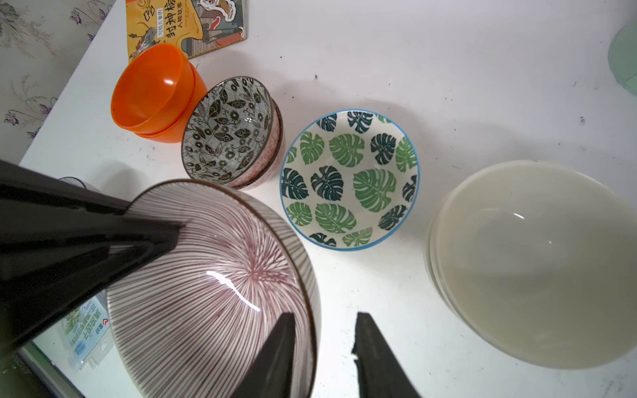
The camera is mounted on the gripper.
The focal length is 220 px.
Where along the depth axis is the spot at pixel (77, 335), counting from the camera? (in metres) Its depth is about 0.30 m.
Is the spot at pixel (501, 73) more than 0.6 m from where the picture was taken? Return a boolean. false
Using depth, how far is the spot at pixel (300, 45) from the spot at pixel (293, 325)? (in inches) About 14 in apart.
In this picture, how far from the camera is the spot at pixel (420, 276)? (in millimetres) Its depth is about 225 mm.
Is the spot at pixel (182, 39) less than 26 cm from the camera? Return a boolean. false
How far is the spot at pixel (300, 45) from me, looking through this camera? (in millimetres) Looks like 330 mm.
